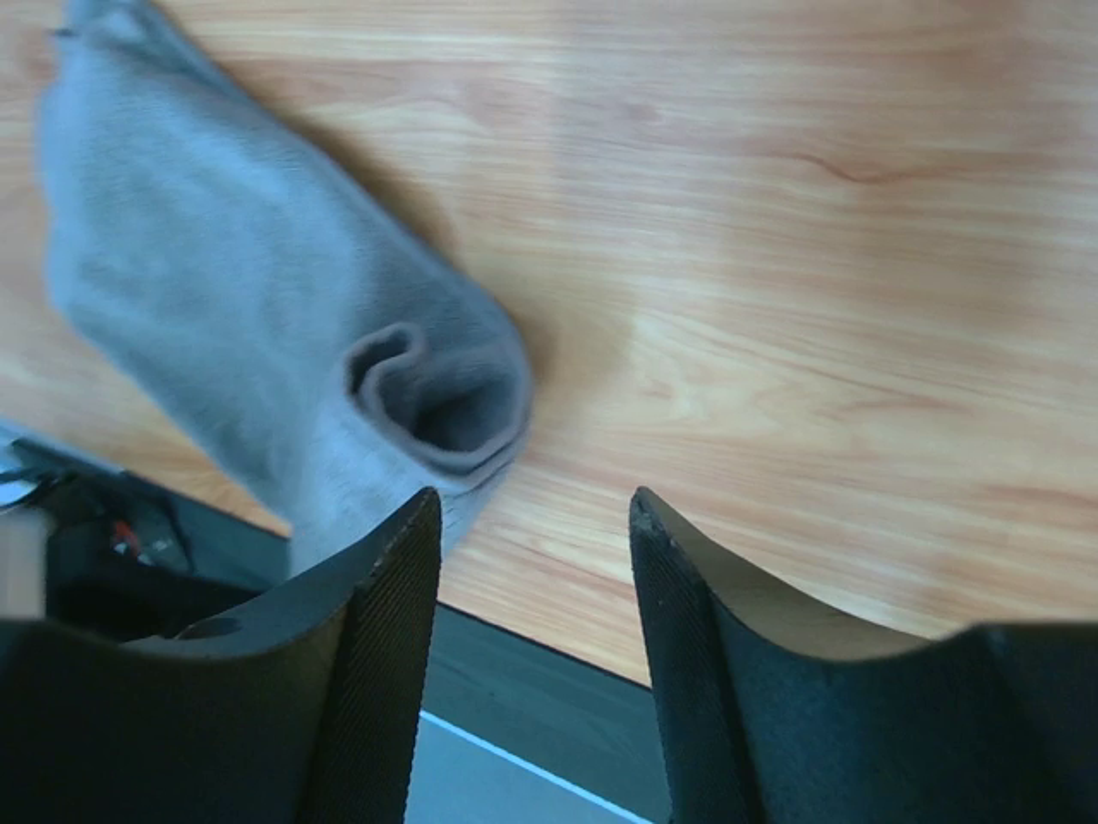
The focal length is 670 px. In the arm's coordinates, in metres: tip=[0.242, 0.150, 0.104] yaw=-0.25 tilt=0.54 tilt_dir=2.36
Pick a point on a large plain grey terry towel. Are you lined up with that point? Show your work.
Large plain grey terry towel: pixel (340, 369)
Spot straight below the gripper: (668, 331)
Offset right in the image ≈ -0.095 m
Offset up in the image ≈ -0.013 m
Image right, in the arm's axes = (cos(yaw), sin(yaw)) = (cos(-0.25), sin(-0.25)) = (0.969, -0.247)
Image up, in the arm's axes = (-sin(yaw), cos(yaw)) = (0.247, 0.969)
Move = offset right * image right + offset up * image up = -0.095 * (0.969, -0.247) + (-0.013) * (0.247, 0.969) = (-0.095, 0.011) m
Goal = tip + move = (0.242, 0.150) + (-0.095, 0.011) = (0.147, 0.161) m
Length of the move = sqrt((-0.095)^2 + 0.011^2) = 0.096 m
Lined up (within 0.02 m)? 0.096 >= 0.02, so no
